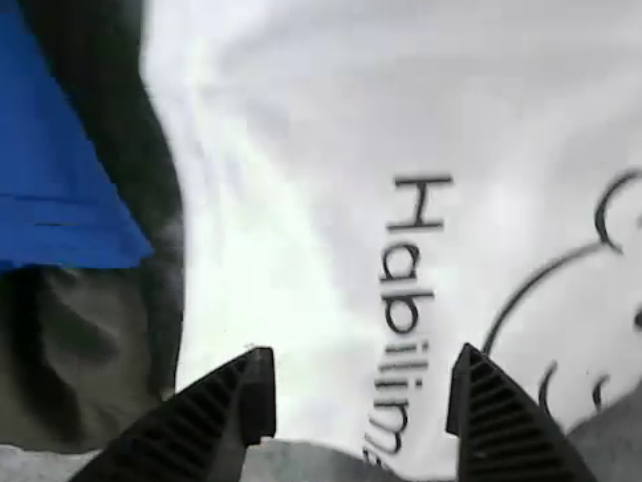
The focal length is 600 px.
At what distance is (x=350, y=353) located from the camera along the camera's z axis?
0.205 m

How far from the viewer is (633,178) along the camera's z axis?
188 millimetres

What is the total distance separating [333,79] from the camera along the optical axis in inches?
6.64

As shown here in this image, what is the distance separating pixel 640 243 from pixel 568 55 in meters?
0.067

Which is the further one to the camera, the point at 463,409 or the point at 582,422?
the point at 582,422

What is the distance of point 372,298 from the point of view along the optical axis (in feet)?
0.649

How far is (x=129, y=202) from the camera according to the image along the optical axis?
0.606 feet

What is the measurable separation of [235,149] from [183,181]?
2.0cm

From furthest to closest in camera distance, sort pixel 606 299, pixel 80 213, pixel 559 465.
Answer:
pixel 606 299, pixel 80 213, pixel 559 465

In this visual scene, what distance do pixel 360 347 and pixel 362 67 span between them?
91 millimetres

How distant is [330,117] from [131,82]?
0.057 metres

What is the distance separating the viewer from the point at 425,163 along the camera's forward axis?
181mm

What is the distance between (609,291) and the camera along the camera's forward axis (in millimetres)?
204

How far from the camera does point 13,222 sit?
13.5 centimetres

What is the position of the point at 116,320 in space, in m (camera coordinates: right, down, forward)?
(-0.061, 0.024, 0.176)

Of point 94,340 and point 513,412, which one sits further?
point 94,340

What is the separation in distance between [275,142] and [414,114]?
40 mm

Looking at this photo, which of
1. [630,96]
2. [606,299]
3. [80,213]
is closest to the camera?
[80,213]

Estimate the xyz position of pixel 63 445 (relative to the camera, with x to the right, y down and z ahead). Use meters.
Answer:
(-0.084, 0.066, 0.192)

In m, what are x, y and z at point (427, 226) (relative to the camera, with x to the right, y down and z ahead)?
(0.033, -0.004, 0.190)

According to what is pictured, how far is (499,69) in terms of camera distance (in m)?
0.171

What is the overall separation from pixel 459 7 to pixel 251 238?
8.7 cm

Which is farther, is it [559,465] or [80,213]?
[80,213]
